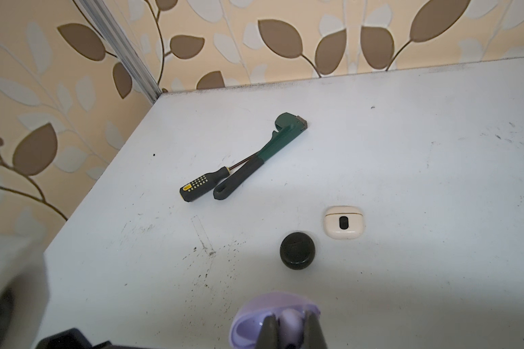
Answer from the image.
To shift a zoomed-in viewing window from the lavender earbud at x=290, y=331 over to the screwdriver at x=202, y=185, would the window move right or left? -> left
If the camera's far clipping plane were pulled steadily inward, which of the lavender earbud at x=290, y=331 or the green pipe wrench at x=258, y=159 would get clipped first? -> the green pipe wrench
